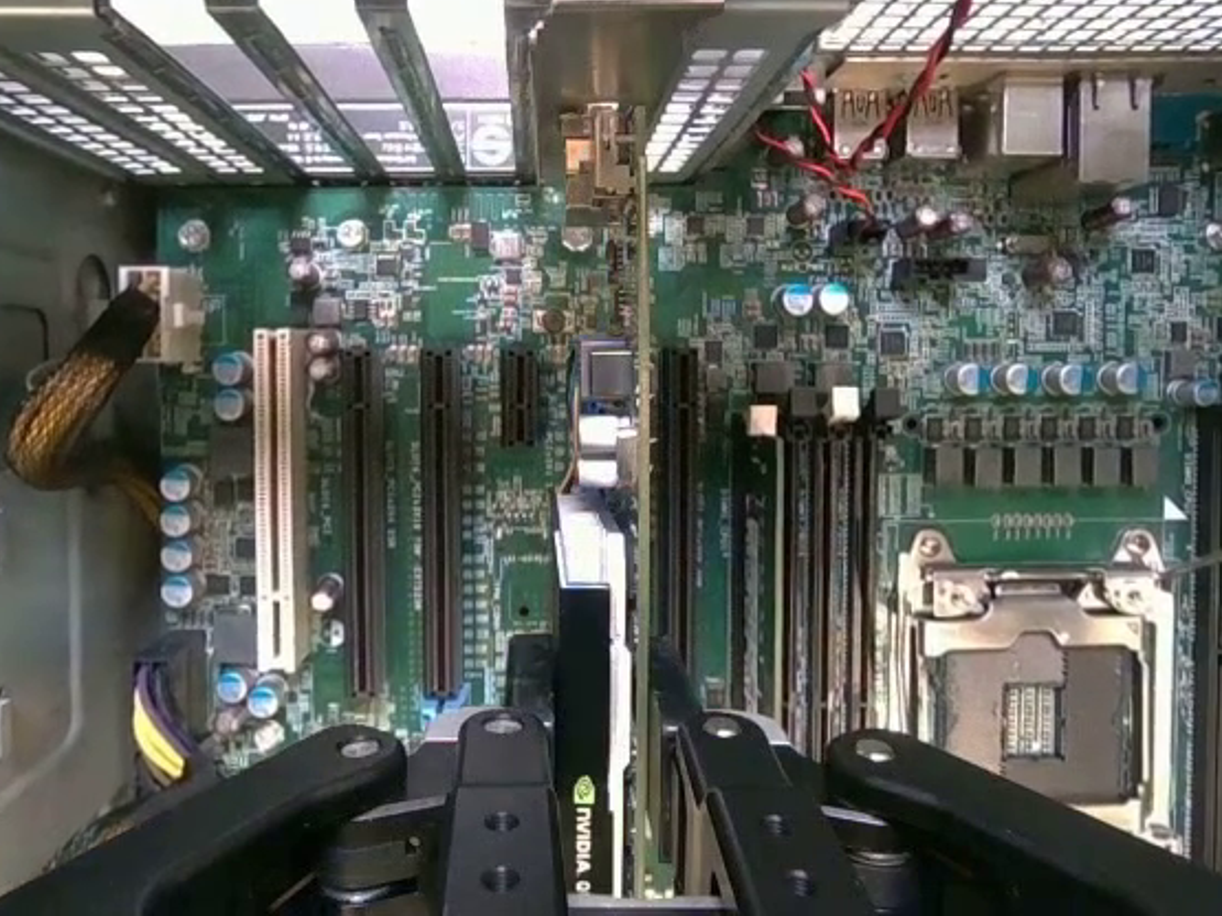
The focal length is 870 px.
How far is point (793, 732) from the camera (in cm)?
22.8
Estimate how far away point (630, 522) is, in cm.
15.9
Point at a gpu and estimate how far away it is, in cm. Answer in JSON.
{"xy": [595, 589], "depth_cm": 13.9}
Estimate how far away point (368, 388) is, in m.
0.22
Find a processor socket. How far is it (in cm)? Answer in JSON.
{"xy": [1029, 694], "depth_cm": 22.8}
